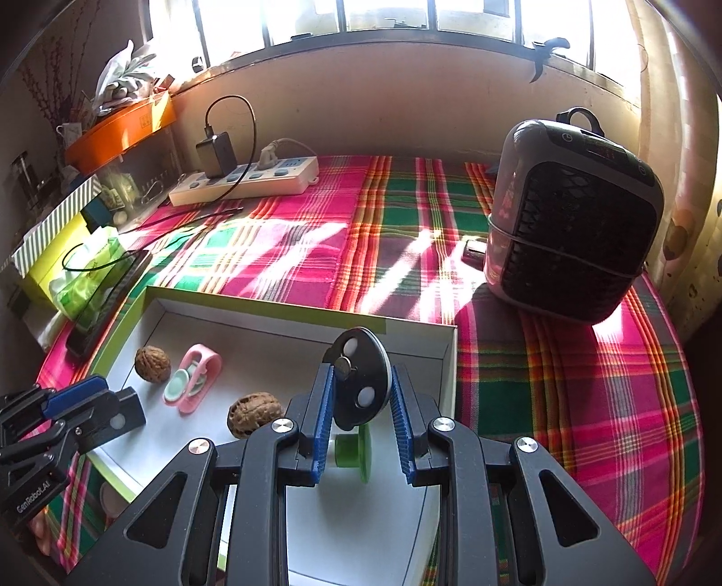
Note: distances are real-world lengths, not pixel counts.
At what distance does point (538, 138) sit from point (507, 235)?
0.205ft

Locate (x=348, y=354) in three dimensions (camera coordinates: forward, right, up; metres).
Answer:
(0.125, -0.005, -0.024)

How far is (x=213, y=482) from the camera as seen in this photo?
2.31 inches

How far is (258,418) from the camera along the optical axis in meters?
0.12

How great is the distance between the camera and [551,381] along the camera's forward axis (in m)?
0.14

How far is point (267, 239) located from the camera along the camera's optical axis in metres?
0.26

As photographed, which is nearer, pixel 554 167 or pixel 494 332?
pixel 554 167

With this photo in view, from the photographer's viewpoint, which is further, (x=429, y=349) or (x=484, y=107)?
(x=484, y=107)

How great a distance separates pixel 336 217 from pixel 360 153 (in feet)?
0.73

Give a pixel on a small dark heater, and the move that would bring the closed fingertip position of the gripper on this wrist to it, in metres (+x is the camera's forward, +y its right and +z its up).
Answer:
(573, 221), offset (-0.014, 0.118, 0.081)

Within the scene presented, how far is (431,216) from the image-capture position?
272 mm

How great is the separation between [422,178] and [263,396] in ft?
1.06

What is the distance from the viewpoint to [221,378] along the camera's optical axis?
0.545 feet

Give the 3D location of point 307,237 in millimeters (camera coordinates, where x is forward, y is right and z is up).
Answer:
(257, -48, 62)

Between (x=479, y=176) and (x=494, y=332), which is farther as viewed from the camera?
(x=479, y=176)

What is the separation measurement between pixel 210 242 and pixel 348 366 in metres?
0.24

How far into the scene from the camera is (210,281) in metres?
0.23

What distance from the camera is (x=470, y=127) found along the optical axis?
0.35m
